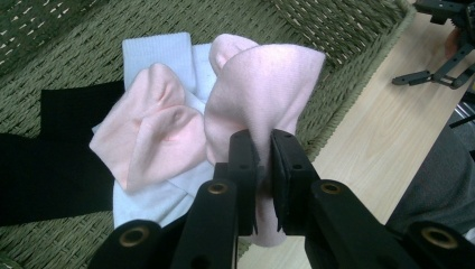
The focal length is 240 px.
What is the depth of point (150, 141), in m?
0.196
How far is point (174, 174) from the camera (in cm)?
22.0
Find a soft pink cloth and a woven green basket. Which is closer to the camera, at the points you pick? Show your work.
Soft pink cloth: pixel (149, 141), depth ≈ 19.5 cm
Woven green basket: pixel (70, 57), depth ≈ 24.3 cm
Depths: 19.5 < 24.3
Closer to the camera: soft pink cloth
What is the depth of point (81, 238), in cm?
22.3
